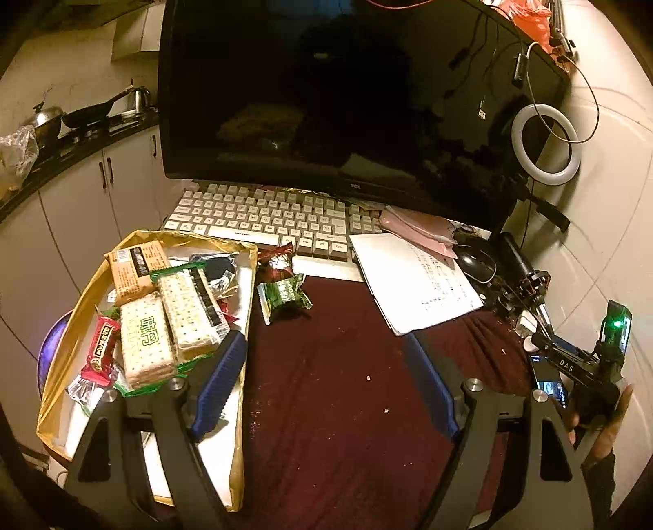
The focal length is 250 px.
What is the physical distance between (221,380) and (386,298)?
0.267m

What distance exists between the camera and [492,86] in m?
0.257

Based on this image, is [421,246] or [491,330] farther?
[421,246]

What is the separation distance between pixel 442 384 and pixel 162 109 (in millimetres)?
480

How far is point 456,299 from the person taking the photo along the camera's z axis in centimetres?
34.1

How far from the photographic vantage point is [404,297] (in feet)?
1.069

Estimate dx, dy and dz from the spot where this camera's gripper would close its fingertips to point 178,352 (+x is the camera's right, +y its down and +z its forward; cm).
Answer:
(-10.7, 2.7, 2.6)

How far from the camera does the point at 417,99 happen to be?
300mm

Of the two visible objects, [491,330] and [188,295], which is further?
[491,330]

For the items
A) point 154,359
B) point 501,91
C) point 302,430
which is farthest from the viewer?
point 501,91

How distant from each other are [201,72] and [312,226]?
1.007 feet

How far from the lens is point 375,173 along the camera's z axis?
1.321 ft

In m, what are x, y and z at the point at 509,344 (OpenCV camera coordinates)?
(0.281, 0.115, 0.293)

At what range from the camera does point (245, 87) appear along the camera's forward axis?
286 mm

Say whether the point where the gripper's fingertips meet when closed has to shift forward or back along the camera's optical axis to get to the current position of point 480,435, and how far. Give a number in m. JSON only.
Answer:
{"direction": "back", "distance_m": 0.083}

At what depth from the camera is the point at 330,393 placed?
0.710 feet

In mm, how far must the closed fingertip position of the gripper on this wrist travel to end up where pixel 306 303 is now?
142

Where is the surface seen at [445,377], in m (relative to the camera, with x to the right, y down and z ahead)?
(0.043, 0.038, 0.075)

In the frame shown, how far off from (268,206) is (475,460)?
0.391m

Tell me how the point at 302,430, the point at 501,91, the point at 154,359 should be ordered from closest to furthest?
the point at 154,359 → the point at 302,430 → the point at 501,91

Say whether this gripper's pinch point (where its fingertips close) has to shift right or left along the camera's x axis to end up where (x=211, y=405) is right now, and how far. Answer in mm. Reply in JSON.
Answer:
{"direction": "left", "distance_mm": 38}

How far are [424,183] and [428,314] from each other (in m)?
0.241

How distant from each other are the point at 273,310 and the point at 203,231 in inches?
6.40

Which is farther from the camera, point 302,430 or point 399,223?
point 399,223

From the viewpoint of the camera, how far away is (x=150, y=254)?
0.766 feet

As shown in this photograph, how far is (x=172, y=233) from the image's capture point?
284 mm

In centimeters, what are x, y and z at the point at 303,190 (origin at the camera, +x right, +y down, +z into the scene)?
(-3.6, -13.8, 42.4)
